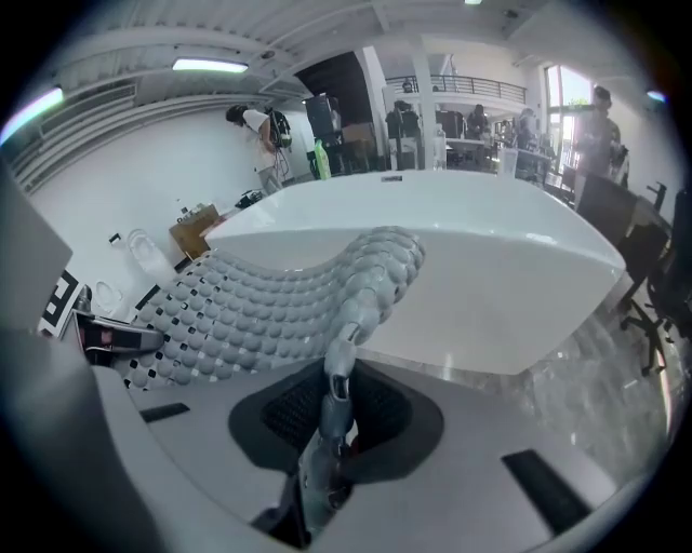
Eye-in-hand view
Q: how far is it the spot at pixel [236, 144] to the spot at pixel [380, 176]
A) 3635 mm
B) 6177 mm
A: A
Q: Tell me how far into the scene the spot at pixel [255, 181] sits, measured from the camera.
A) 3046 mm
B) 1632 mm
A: A
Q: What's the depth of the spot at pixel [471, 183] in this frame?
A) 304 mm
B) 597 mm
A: B
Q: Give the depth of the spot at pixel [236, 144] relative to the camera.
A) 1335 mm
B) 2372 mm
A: B
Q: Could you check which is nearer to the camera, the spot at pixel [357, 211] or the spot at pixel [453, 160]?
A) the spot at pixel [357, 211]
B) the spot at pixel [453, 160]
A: A
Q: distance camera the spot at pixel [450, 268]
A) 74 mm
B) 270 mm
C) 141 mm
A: B
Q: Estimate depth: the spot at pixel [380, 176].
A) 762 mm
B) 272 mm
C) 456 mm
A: A
